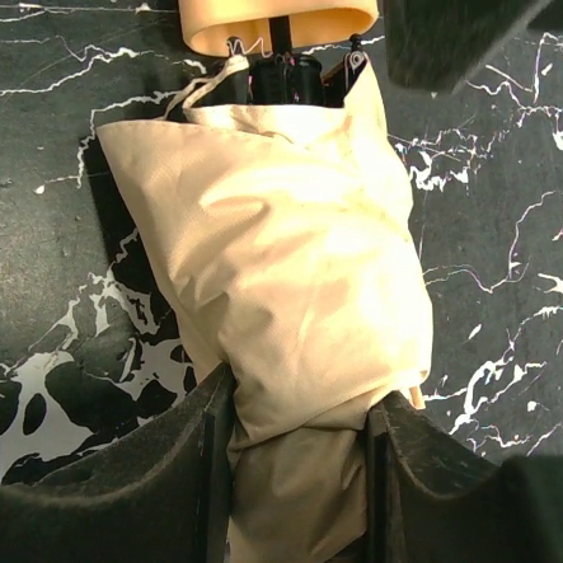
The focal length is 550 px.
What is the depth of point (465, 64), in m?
0.087
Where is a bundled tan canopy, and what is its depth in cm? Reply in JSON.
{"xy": [268, 196], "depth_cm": 12.3}
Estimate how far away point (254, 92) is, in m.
0.139
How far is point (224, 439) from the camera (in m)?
0.108
